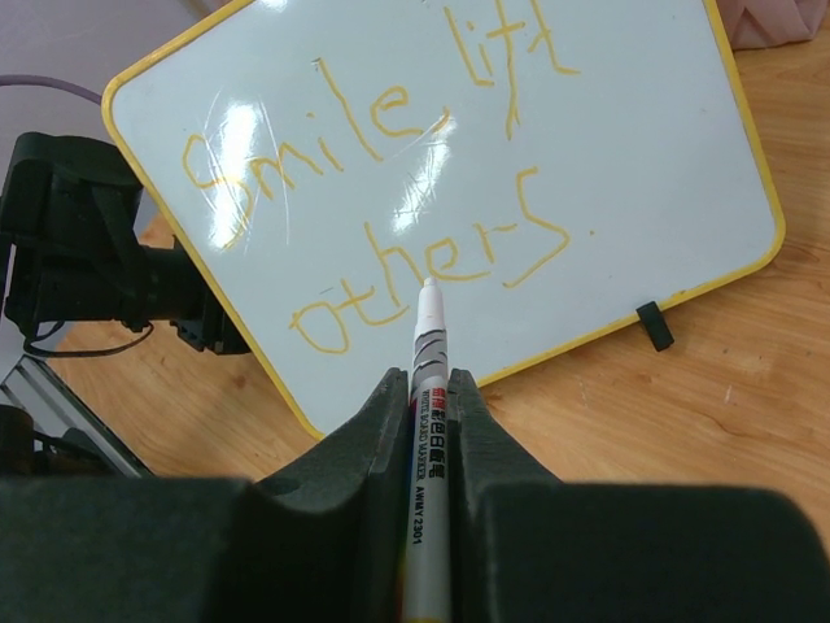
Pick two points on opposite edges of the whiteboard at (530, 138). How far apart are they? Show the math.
Physical span ≈ 34.6 cm
Edges: (188, 248), (734, 74)
Span in the image = √((734 − 188)² + (248 − 74)²) = 573 px
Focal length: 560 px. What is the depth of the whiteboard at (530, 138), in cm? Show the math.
Distance = focal length × physical span ÷ span in the image = 560 × 34.6 ÷ 573 = 33.8 cm
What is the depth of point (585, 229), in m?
0.341
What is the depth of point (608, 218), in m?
0.338
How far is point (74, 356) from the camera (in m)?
0.667
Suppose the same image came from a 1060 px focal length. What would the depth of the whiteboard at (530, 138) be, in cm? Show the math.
Distance = focal length × physical span ÷ span in the image = 1060 × 34.6 ÷ 573 = 64.0 cm
